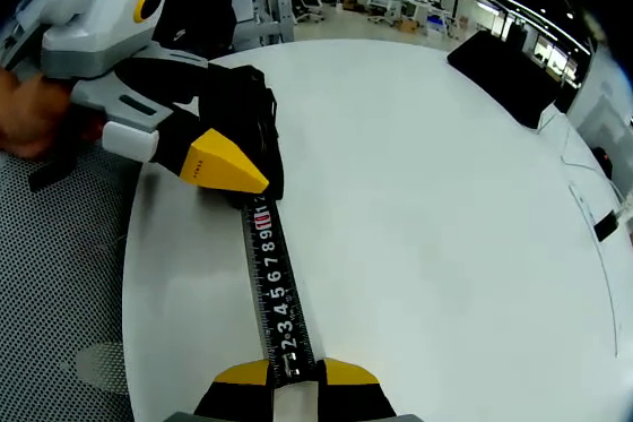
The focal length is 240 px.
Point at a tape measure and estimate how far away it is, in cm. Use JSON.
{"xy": [277, 304], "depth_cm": 11.9}
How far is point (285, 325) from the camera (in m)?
0.114
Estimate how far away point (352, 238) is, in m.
0.159
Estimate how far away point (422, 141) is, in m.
0.200
